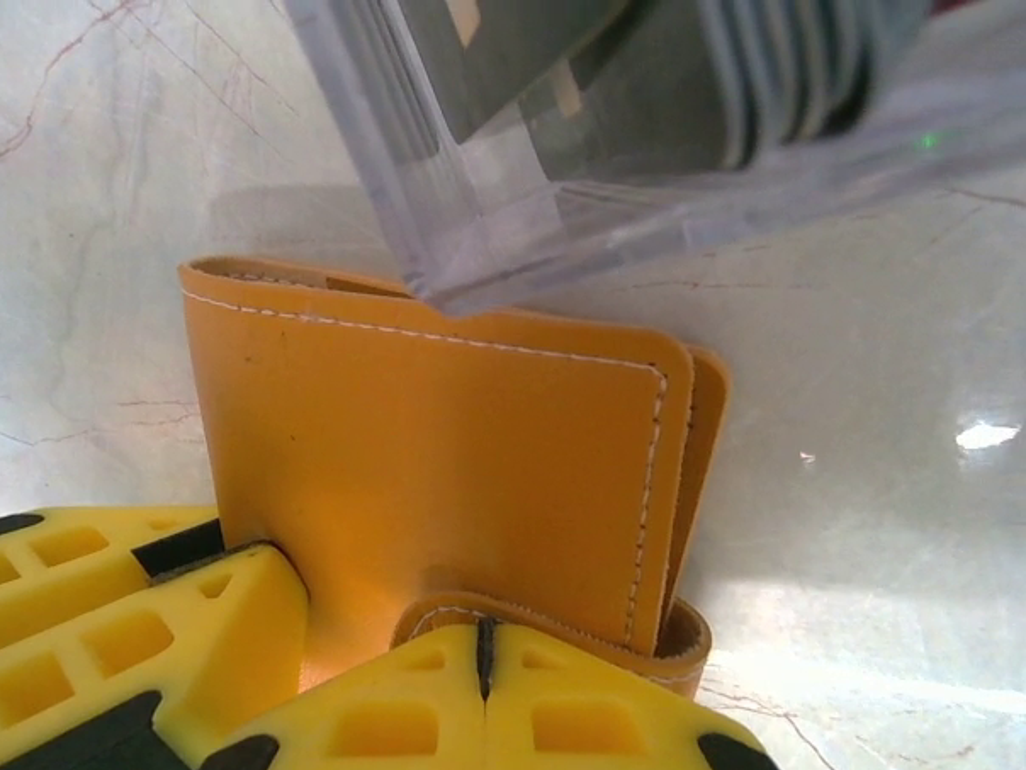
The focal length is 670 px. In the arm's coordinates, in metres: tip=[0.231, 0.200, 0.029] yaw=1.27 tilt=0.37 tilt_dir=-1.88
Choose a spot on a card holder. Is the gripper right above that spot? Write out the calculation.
Card holder: pixel (447, 459)
Spot straight below the gripper: (532, 564)
Error right in the picture ≈ -0.007 m
Error up in the picture ≈ 0.027 m
Picture right, in the arm's axes = (cos(yaw), sin(yaw)) = (cos(1.27), sin(1.27)) = (0.296, 0.955)
Picture up, in the arm's axes = (-sin(yaw), cos(yaw)) = (-0.955, 0.296)
Move = error right * picture right + error up * picture up = -0.007 * (0.296, 0.955) + 0.027 * (-0.955, 0.296) = (-0.028, 0.001) m
New position = tip + move = (0.231, 0.200) + (-0.028, 0.001) = (0.203, 0.201) m
Length of the move = sqrt((-0.028)^2 + 0.001^2) = 0.028 m
Lined up (within 0.02 m)? 0.028 >= 0.02, so no
